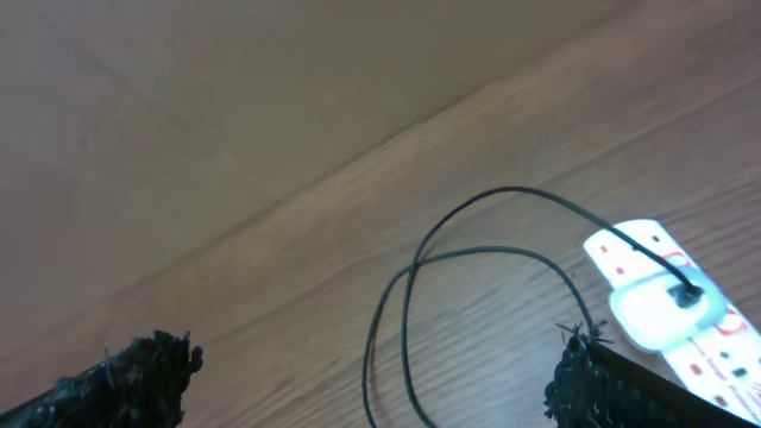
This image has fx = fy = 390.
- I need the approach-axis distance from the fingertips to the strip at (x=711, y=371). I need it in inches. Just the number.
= 5.3
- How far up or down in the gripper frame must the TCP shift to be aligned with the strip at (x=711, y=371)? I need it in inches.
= down by 5.9
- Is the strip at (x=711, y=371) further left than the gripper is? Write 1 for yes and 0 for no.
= 0
